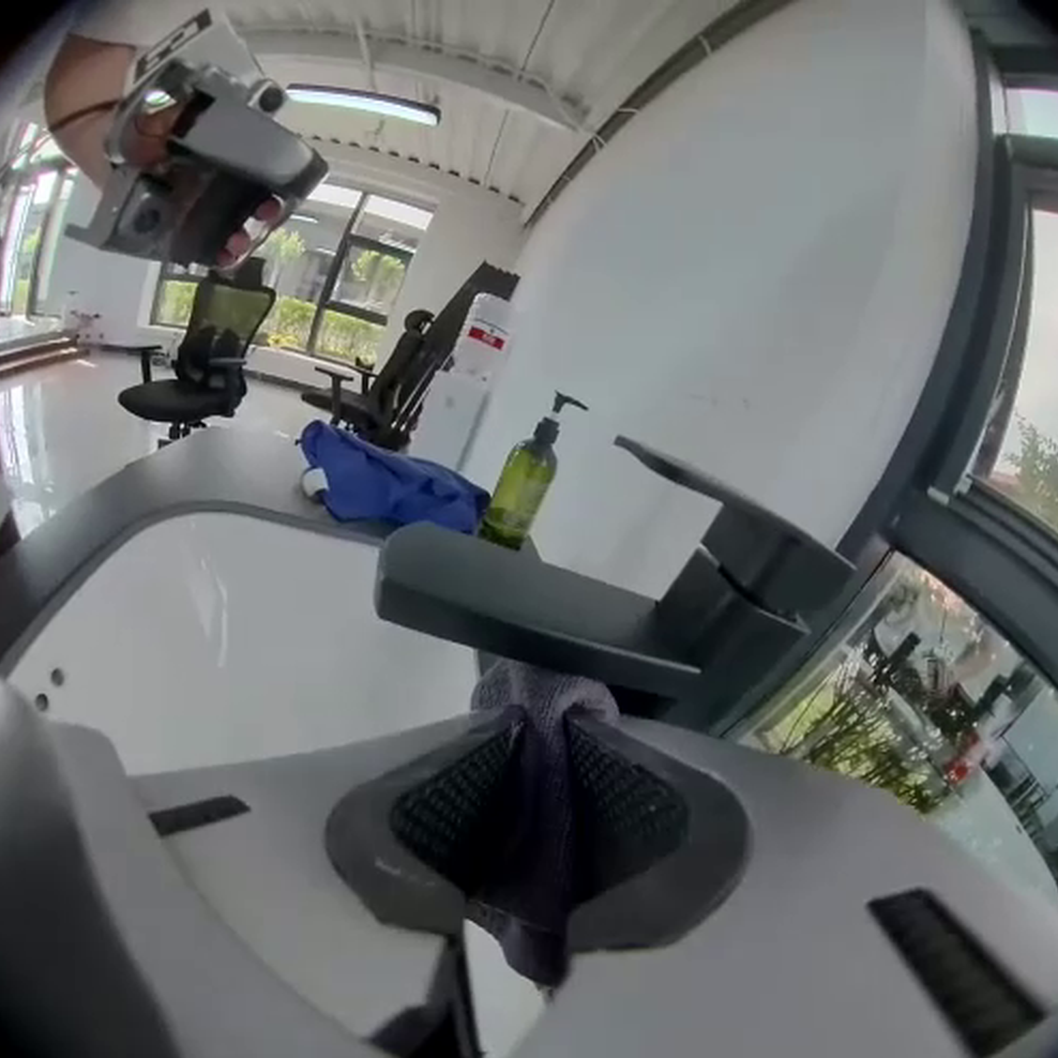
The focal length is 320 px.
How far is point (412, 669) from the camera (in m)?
0.21
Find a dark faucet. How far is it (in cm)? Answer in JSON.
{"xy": [534, 602], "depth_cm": 10.0}
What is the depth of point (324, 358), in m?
3.20
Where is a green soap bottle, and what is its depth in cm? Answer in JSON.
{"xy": [525, 487], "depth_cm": 37.1}
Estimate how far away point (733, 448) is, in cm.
29.8
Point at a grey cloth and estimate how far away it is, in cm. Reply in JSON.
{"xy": [534, 795], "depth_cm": 9.7}
